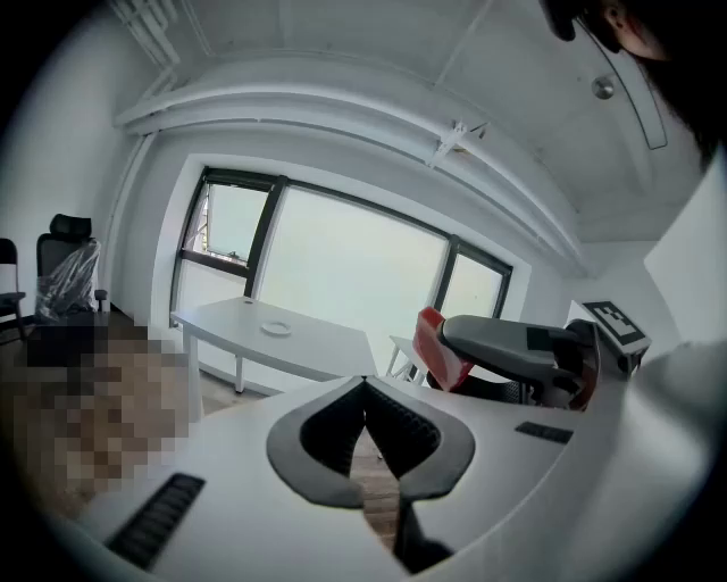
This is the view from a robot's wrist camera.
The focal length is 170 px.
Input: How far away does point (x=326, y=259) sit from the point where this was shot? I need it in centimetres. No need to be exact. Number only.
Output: 142
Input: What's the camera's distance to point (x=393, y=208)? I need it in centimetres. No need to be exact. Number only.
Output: 137
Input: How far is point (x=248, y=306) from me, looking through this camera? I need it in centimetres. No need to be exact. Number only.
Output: 89
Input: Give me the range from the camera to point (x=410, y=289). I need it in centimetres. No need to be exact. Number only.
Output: 153
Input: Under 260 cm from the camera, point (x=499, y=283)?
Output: Yes
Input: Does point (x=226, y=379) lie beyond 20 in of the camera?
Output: Yes
